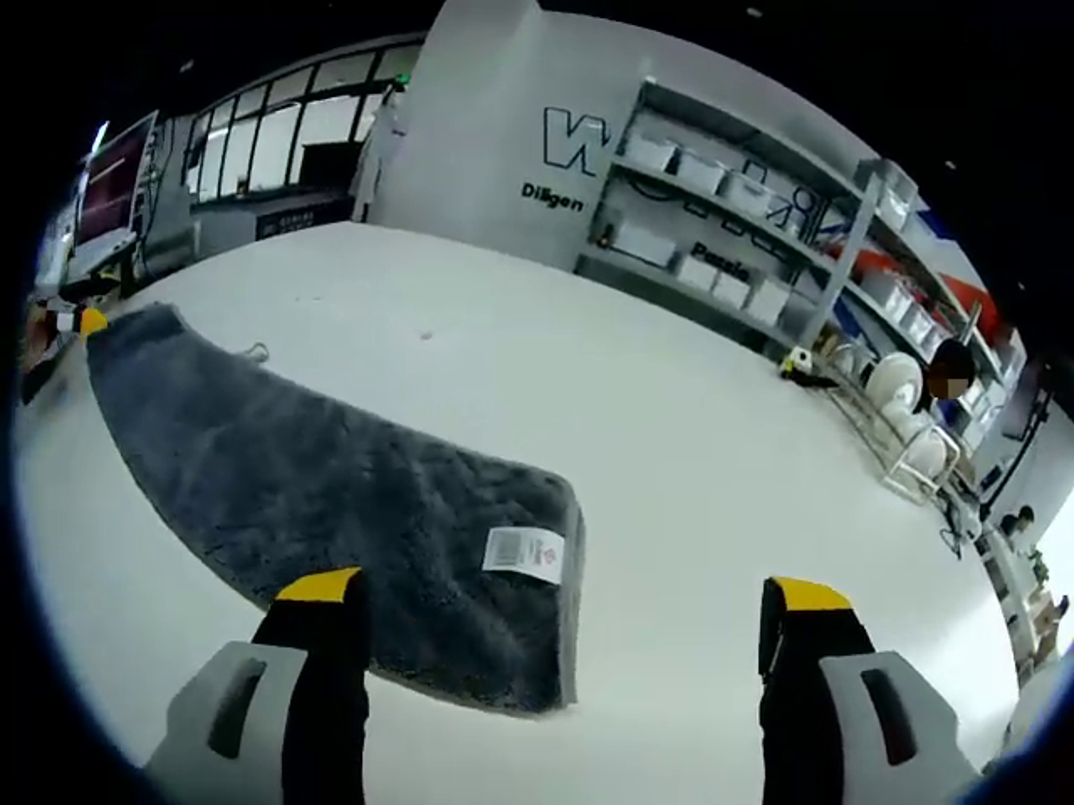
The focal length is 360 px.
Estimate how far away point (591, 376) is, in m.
0.440
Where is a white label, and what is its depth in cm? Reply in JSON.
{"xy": [526, 552], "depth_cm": 19.3}
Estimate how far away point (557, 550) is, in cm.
20.3
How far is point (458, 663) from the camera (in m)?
0.139
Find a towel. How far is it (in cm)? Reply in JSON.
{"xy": [319, 503], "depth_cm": 18.3}
